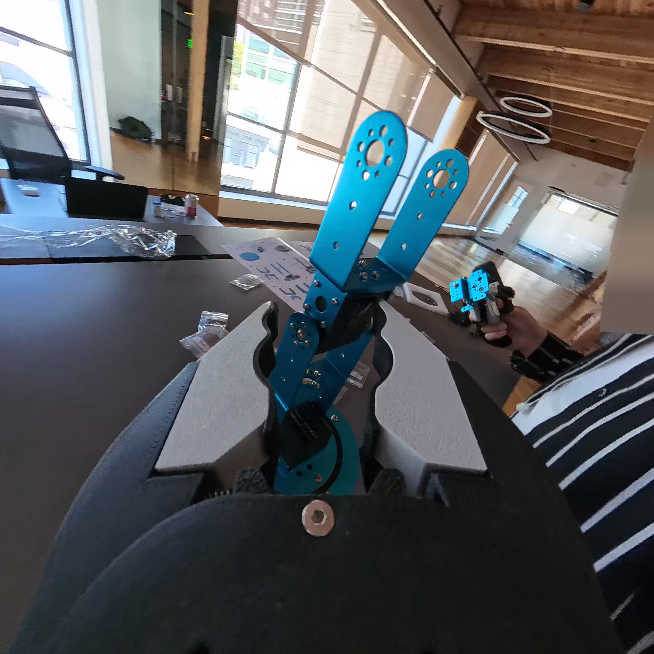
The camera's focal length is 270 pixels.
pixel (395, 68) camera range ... 410.7 centimeters
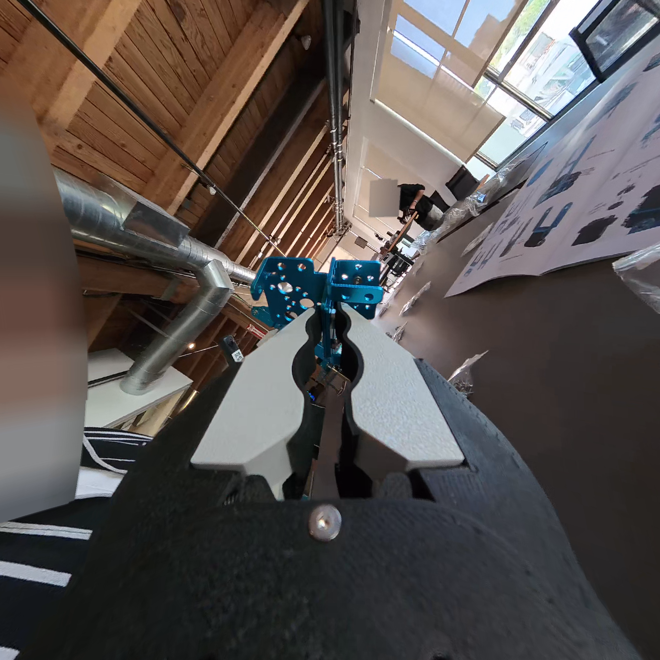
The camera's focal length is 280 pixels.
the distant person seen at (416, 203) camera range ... 411.2 centimeters
